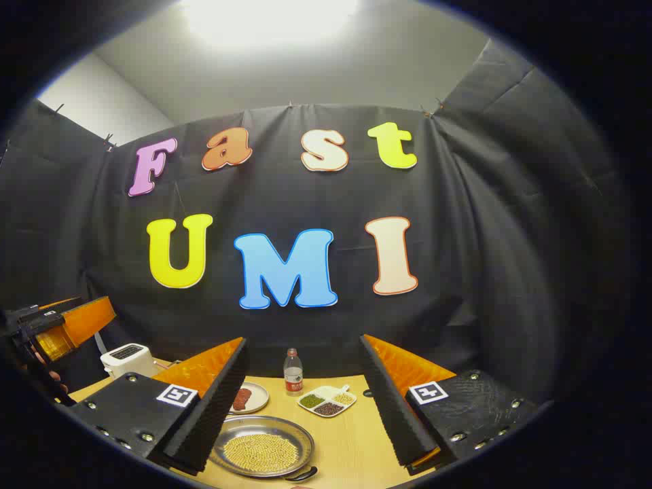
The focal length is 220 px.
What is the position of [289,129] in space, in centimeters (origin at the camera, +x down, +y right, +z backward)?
(-59.9, -14.9, -85.8)

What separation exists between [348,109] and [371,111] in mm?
124

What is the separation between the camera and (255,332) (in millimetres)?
713

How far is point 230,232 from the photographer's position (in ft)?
2.463

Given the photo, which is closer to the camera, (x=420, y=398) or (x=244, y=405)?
(x=420, y=398)

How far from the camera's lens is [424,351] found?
2.323ft

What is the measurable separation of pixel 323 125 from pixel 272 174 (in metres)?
0.377

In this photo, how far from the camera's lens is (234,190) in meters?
0.775

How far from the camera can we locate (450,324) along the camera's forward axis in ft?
2.274

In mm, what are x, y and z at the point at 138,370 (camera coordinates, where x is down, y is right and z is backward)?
(490, -618, -399)

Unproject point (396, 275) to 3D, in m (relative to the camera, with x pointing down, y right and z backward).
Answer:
(0.124, 0.257, -0.755)

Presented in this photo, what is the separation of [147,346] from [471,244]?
1.439m

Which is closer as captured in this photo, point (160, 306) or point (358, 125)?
point (160, 306)

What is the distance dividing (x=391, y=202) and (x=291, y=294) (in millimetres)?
545

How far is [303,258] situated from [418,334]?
54.9cm

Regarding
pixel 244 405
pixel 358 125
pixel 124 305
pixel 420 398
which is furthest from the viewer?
pixel 358 125

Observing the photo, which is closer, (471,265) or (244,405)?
(244,405)

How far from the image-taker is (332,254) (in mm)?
769

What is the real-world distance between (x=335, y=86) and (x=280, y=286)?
2.078 metres

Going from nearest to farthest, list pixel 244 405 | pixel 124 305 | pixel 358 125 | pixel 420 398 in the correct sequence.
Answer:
pixel 420 398
pixel 244 405
pixel 124 305
pixel 358 125

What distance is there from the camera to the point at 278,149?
831 mm

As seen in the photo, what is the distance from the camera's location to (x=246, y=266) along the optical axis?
0.740 metres

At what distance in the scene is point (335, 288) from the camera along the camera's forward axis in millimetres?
750
